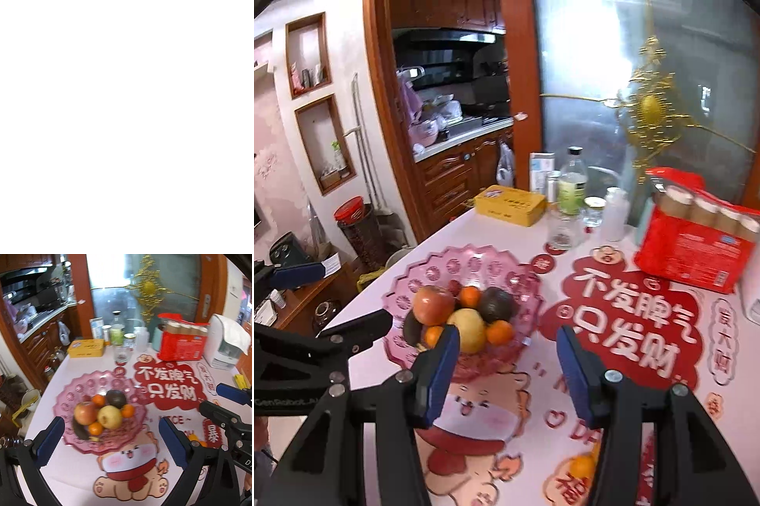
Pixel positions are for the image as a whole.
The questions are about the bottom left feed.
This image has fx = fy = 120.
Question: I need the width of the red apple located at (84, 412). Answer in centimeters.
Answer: Around 6.3 centimeters across.

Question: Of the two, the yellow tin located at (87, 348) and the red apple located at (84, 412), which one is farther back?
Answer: The more distant is the yellow tin.

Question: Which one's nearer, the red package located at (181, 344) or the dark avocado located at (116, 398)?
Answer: The dark avocado is nearer the lens.

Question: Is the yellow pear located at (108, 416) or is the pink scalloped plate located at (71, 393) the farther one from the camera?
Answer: Looks like the pink scalloped plate.

